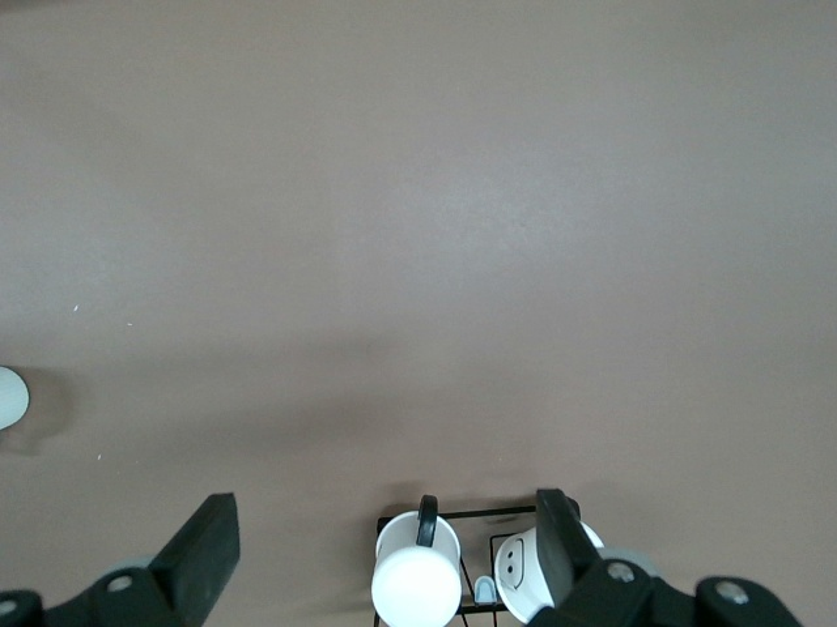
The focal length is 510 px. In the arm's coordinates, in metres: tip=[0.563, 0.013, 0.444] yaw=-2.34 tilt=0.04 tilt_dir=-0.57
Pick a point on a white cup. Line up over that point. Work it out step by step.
White cup: pixel (416, 584)
Going straight down, the gripper lands at: (412, 337)
Offset right in the picture ≈ 0.003 m
Offset up in the picture ≈ -0.216 m
Picture right, in the arm's axes = (cos(yaw), sin(yaw)) = (cos(-2.34), sin(-2.34)) = (-0.696, -0.718)
Picture up, in the arm's axes = (-sin(yaw), cos(yaw)) = (0.718, -0.696)
Move = offset right * picture right + offset up * picture up = 0.003 * (-0.696, -0.718) + (-0.216) * (0.718, -0.696) = (-0.157, 0.148) m
Goal = tip + move = (0.563, 0.013) + (-0.157, 0.148) = (0.406, 0.161) m
Distance to move = sqrt((-0.157)^2 + 0.148^2) = 0.216 m
Lined up before moving (within 0.02 m)? 0.216 >= 0.02, so no
